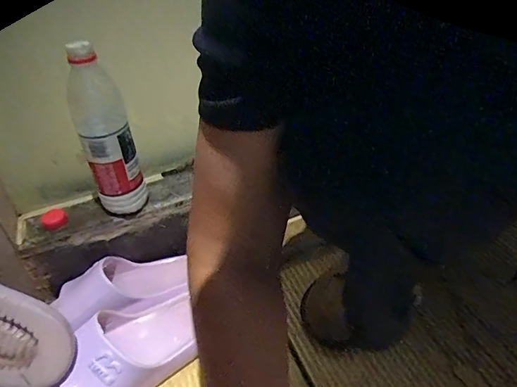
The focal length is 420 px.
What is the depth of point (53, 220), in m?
0.56
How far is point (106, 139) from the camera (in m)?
0.48
